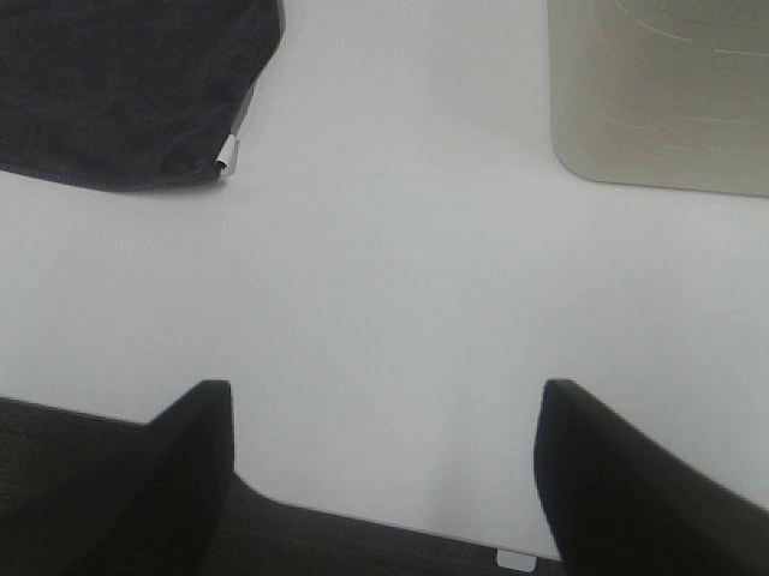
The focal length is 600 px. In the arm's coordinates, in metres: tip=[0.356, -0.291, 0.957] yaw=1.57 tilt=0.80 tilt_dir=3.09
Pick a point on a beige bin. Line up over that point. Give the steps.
Beige bin: at (661, 81)
Where the gripper would land: (357, 497)
Gap right in the picture ≈ 0.148 m
Gap up in the picture ≈ 0.189 m
Picture right, in the arm's axes = (cos(yaw), sin(yaw)) = (cos(1.57), sin(1.57)) = (0.001, 1.000)
Picture up, in the arm's axes = (-sin(yaw), cos(yaw)) = (-1.000, 0.001)
Move = gap right × picture right + gap up × picture up = 0.148 × (0.001, 1.000) + 0.189 × (-1.000, 0.001) = (-0.189, 0.148) m
New position = tip + move = (0.356, -0.291) + (-0.189, 0.148) = (0.167, -0.143) m
Distance to move = √((-0.189)² + 0.148²) = 0.240 m
Lined up before the move (within 0.02 m)? 0.240 ≥ 0.02, so no
